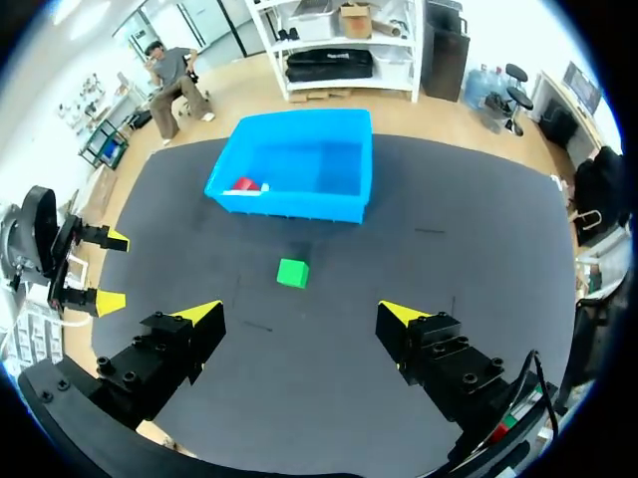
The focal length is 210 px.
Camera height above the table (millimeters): 270
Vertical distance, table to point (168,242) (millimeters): 0
